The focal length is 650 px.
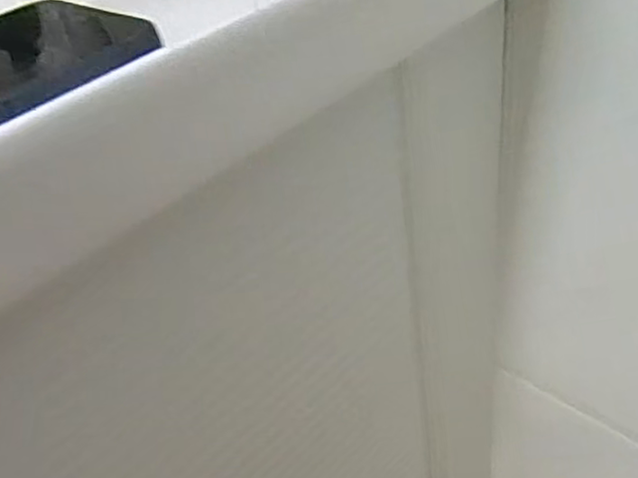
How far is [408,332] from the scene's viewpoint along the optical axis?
391 millimetres

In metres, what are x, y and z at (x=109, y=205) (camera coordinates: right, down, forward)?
(-0.056, -0.009, 0.179)

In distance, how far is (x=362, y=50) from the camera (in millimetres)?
235

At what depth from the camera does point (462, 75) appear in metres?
0.326

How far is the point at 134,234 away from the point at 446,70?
0.604 ft

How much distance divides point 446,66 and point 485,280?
0.580 ft

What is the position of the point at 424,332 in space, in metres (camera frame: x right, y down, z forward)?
(0.067, 0.058, 0.401)

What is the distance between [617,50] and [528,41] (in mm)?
44

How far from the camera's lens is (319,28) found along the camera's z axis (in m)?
0.211

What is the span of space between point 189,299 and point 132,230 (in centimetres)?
6.0

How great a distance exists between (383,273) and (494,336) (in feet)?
0.547

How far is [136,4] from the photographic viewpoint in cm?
32.1

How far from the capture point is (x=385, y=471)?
452 millimetres

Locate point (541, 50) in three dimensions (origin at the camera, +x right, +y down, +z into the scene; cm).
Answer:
(11.6, -9.8, 33.4)

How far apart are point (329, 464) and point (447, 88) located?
25.0 centimetres

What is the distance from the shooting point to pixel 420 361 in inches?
16.21

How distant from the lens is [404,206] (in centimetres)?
33.7

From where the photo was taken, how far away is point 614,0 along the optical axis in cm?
30.3
